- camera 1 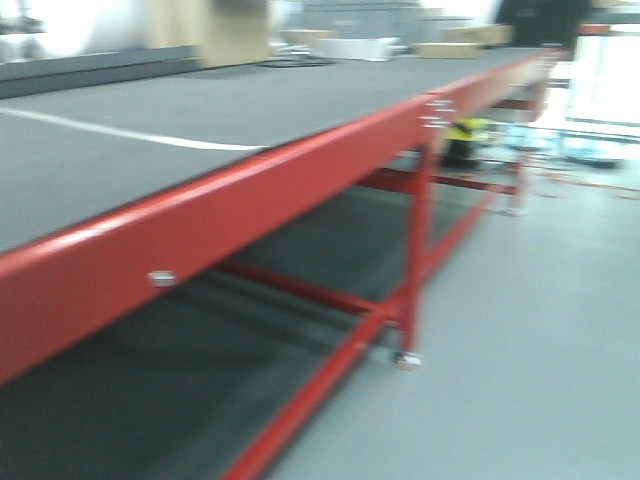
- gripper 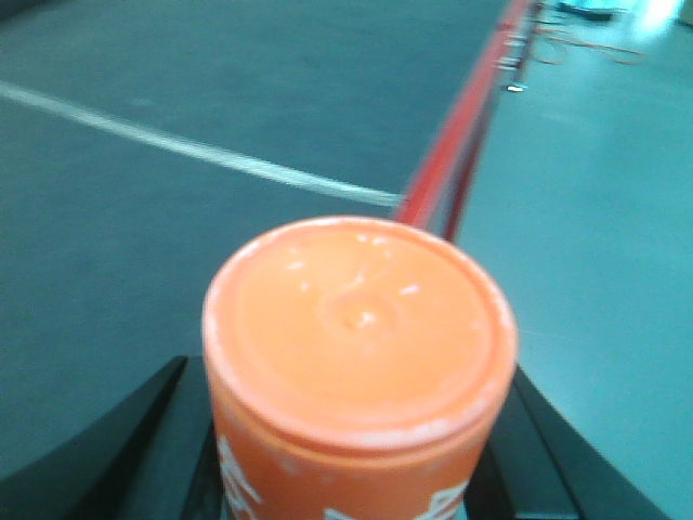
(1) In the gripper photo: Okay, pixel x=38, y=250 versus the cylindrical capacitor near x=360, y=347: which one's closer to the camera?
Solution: cylindrical capacitor near x=360, y=347
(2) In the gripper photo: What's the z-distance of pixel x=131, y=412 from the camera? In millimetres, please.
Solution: 95
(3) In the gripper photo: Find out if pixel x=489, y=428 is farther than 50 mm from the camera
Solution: yes
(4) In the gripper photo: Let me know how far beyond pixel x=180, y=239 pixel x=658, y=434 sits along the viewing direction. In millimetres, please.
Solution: 673
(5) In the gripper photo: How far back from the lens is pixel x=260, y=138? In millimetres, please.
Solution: 788
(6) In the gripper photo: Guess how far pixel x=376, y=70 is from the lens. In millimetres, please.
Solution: 940
